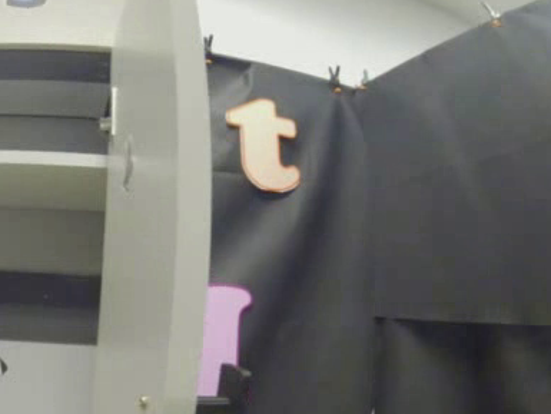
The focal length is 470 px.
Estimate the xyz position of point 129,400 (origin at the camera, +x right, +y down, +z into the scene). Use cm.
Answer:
(-8.4, 13.4, 24.7)

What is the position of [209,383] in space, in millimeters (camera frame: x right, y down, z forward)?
(-136, 458, 995)

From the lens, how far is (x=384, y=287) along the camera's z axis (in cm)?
123.9

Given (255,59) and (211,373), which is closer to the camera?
(211,373)

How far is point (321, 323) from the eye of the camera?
3.841 feet

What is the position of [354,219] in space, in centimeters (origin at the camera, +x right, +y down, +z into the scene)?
(22.6, 2.9, 130.9)

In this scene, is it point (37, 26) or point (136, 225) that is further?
point (37, 26)

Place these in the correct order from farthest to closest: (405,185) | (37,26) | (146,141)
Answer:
(405,185) > (37,26) > (146,141)

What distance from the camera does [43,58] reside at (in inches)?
19.21

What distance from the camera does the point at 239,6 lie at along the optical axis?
148.0 cm

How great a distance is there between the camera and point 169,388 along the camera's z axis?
181 millimetres

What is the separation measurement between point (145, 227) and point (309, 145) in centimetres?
109.6

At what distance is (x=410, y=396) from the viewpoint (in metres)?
1.08

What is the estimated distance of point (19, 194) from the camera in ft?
1.83

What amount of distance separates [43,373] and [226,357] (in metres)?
0.48

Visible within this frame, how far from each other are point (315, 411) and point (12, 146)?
99.5 centimetres

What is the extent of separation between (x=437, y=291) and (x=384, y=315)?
0.619 feet

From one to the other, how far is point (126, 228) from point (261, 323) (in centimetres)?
82.5

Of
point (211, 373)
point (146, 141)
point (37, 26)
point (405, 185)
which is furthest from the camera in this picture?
point (405, 185)

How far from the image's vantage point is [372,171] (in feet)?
4.50

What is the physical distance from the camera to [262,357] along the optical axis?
3.531ft

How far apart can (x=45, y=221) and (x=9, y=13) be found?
40.8cm

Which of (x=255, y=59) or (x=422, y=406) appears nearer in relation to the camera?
(x=422, y=406)
